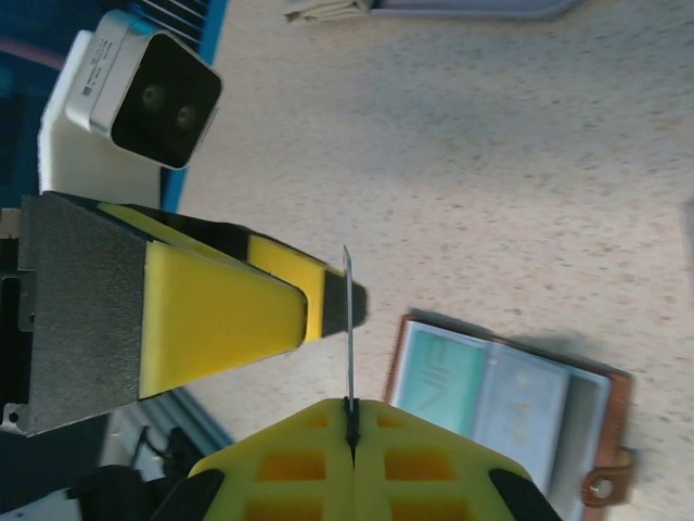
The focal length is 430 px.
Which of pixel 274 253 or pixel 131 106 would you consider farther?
pixel 274 253

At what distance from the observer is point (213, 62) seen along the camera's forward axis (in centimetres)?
62.0

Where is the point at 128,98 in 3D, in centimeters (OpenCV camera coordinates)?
(-7.3, -5.5, 13.9)

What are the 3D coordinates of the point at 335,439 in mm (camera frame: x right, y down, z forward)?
(-2, 29, 72)

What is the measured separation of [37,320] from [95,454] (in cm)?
81.2

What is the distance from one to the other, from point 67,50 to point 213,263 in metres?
0.642

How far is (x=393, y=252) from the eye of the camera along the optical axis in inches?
14.26

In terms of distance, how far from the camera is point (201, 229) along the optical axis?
0.614 feet

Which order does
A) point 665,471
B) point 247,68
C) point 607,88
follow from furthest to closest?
point 247,68
point 607,88
point 665,471

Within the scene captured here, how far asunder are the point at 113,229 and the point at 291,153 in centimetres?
39.2

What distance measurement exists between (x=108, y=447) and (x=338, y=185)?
0.644 m

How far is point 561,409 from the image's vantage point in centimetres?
24.2

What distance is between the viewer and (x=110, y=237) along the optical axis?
9.4 centimetres

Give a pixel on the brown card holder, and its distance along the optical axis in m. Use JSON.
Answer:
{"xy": [510, 407], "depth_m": 0.266}

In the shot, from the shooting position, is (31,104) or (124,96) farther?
(31,104)

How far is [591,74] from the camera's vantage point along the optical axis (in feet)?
0.888

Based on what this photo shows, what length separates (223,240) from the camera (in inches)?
7.60

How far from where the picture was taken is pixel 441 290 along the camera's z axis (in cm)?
32.7
